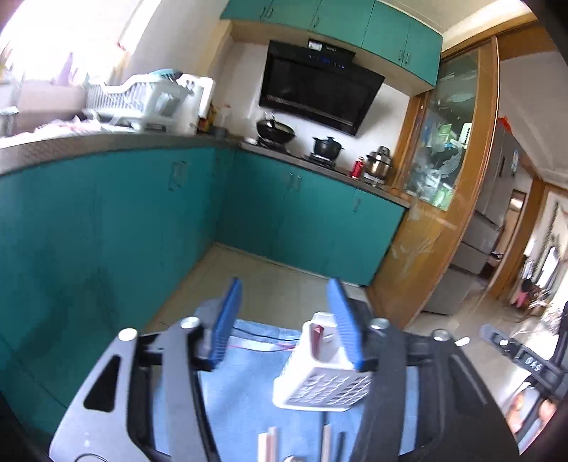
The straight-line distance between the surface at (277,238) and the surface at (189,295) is 2.5 feet.
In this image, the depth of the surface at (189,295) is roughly 3.5 feet.
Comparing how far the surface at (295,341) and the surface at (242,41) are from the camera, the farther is the surface at (242,41).
